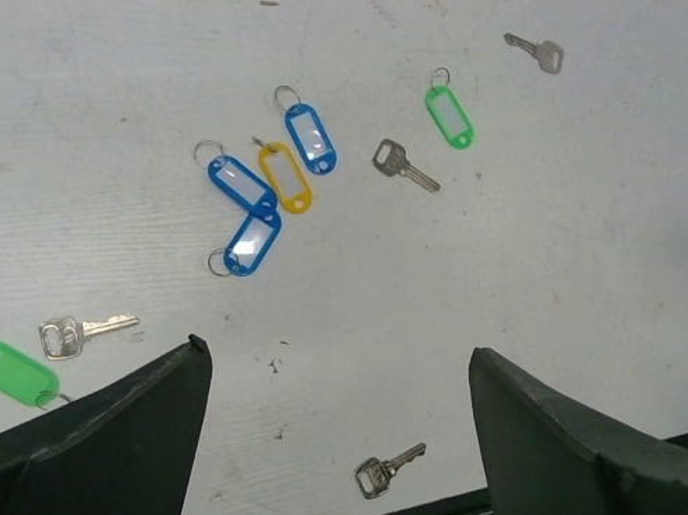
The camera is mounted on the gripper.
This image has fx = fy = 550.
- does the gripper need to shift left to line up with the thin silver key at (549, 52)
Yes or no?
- No.
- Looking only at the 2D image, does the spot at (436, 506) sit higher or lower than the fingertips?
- Lower.
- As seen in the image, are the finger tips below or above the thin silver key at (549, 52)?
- Below.
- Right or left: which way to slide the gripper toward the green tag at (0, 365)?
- Left.
